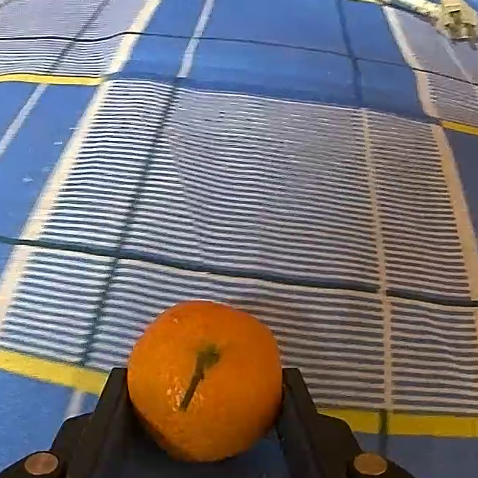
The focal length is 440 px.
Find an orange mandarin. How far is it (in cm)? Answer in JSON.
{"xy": [204, 379], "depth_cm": 9.6}
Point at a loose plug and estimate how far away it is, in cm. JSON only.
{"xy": [453, 13], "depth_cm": 24.2}
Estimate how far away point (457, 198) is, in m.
0.169
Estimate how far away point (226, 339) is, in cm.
10.2
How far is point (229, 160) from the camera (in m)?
0.181
